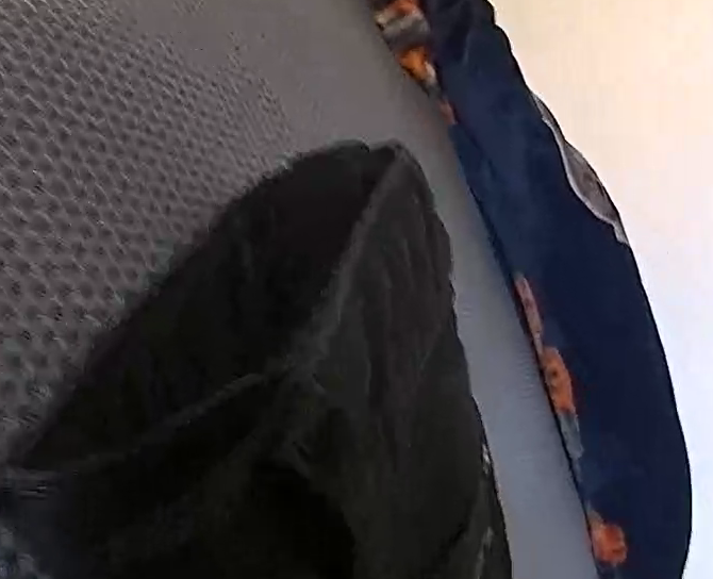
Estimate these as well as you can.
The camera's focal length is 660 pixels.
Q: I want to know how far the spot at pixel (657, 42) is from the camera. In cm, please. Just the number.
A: 52.2
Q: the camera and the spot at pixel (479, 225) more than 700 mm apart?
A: no
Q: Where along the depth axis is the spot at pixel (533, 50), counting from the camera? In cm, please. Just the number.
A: 54.9
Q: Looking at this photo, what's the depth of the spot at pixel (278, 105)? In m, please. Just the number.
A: 0.253
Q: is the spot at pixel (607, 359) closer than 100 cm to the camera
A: yes
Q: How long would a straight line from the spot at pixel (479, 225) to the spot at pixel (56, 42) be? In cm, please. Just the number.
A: 39.9
